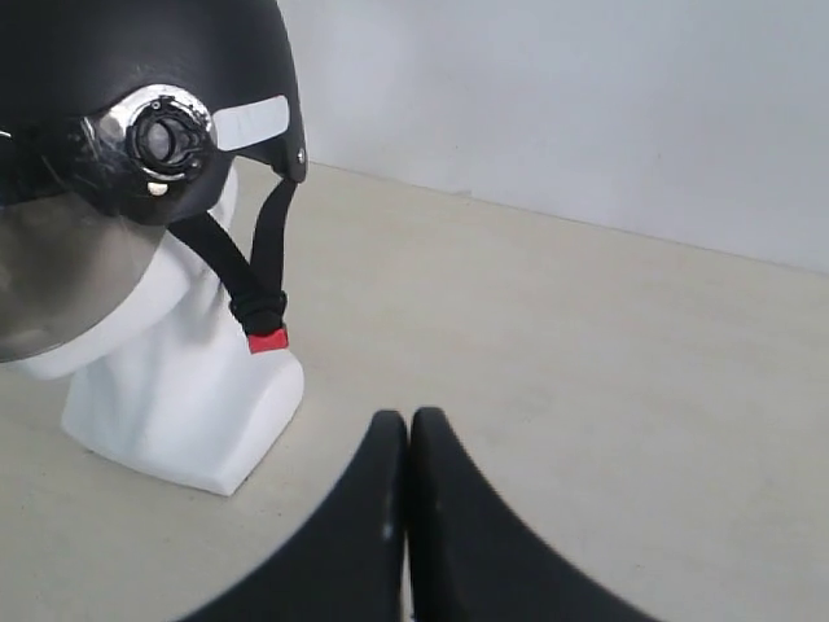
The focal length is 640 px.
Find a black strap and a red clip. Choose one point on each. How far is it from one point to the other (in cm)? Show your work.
Black strap: at (266, 253), depth ~ 37.4 cm
Red clip: at (268, 341), depth ~ 38.6 cm
Gap in the image plane ~ 5.3 cm
Depth gap = 38.6 - 37.4 = 1.2 cm
Straight-line distance = sqrt(gap in the image plane**2 + depth gap**2) = sqrt(5.3**2 + 1.2**2) = 5.4 cm
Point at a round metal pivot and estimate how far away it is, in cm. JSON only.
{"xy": [158, 136], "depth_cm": 28.3}
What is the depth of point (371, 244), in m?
0.75
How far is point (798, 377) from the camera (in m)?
0.58
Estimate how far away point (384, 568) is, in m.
0.07
